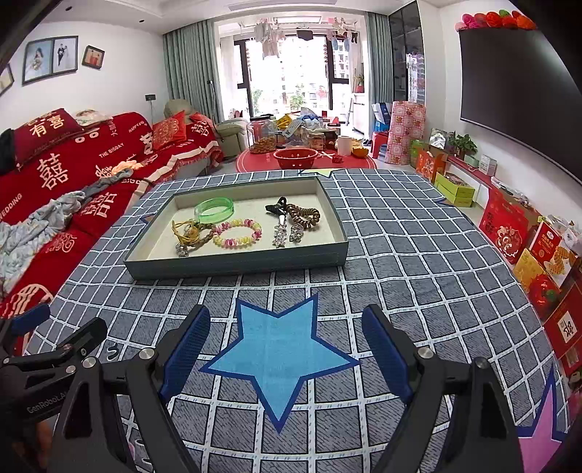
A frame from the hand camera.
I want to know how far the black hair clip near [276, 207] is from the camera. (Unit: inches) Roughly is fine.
It's about 14 in away.
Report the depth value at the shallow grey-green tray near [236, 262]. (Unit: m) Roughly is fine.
It's roughly 0.25 m from the lens.
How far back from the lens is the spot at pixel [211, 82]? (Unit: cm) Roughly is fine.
It's about 250 cm away.
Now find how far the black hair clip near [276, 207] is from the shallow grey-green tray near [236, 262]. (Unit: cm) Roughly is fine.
Somewhere around 13 cm.
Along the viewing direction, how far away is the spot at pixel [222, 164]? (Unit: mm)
It's 2529 mm away.
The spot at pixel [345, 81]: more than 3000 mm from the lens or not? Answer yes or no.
Yes
